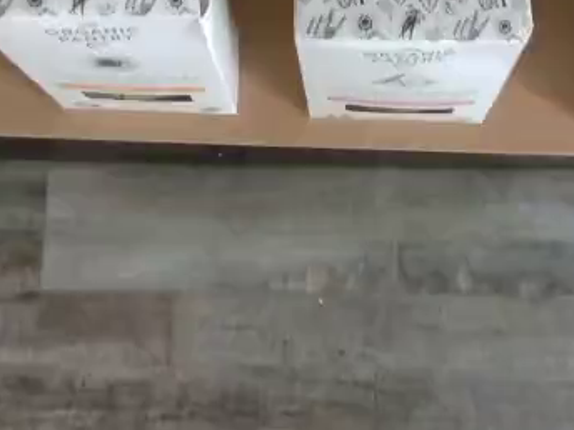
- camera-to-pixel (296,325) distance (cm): 73.8
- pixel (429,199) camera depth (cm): 74.8
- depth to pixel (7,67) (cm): 70.9
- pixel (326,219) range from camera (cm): 75.1
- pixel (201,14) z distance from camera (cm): 51.7
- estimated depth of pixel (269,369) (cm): 73.4
